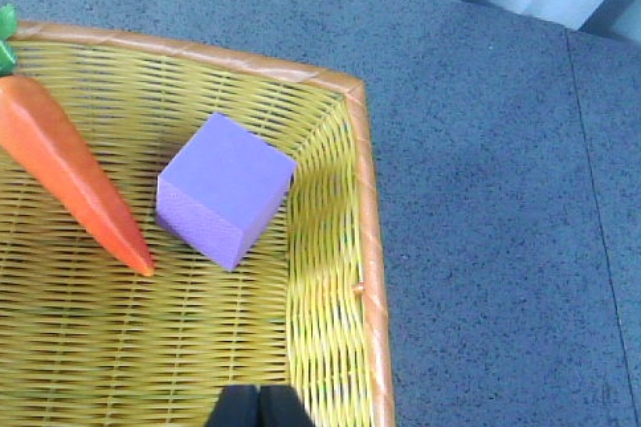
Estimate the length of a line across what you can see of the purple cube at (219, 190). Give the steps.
Physical size ≈ 7.7 cm
Edge pixels: (186, 241), (256, 136)
Size in the image = √((256 − 186)² + (241 − 136)²) = 126 px
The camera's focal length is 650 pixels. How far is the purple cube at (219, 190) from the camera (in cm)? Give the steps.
Depth = focal length × physical size / size in the image = 650 × 7.7 / 126 = 39.7 cm
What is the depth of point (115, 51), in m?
0.400
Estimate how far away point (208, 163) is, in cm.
37.7
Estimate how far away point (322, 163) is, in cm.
43.6
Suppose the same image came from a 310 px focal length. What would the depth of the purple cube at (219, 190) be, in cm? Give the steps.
Depth = focal length × physical size / size in the image = 310 × 7.7 / 126 = 18.9 cm
